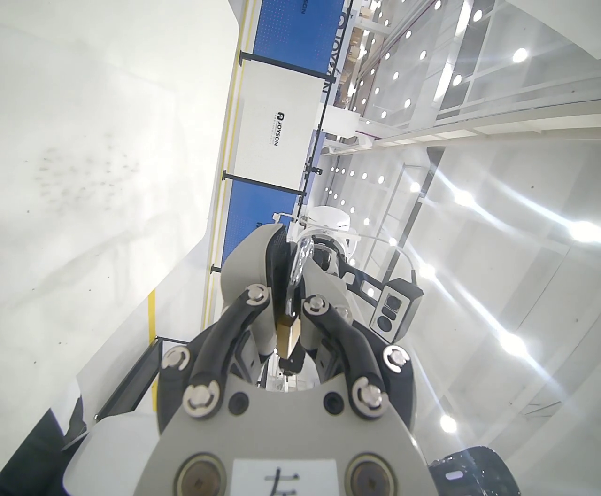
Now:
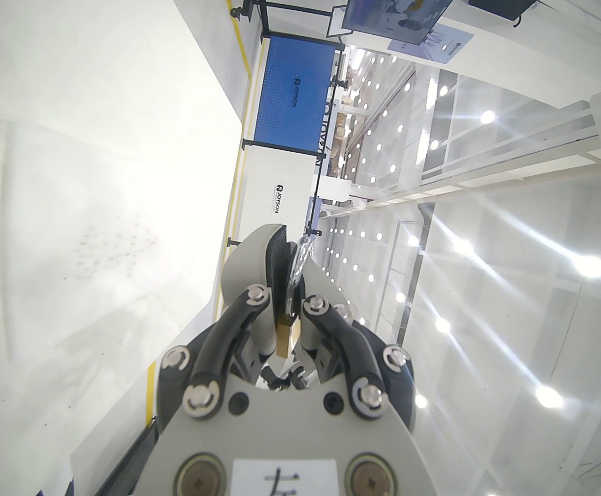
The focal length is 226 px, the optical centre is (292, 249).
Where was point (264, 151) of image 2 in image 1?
[264, 68]
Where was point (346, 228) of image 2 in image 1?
[348, 169]
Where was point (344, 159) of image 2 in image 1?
[355, 87]
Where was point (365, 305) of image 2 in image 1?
[357, 247]
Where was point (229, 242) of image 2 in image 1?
[224, 175]
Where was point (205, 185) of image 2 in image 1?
[193, 102]
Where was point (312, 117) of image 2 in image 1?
[323, 30]
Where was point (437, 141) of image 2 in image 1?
[460, 75]
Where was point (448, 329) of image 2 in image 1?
[433, 274]
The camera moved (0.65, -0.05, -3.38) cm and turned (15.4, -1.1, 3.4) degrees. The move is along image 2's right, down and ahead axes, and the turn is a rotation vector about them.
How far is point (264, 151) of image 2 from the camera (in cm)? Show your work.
In image 1: (264, 68)
Lens distortion: too large to triangulate
Estimated depth: about 331.5 cm
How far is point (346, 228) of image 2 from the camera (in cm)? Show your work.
In image 1: (348, 169)
Lens distortion: small
Corrected for the turn = (348, 169) rotated by (-15.4, 1.1, -3.4) degrees = (346, 230)
Disparity in y = 230 - 228 = 2 px, too small to triangulate
Estimated depth: about 953.0 cm
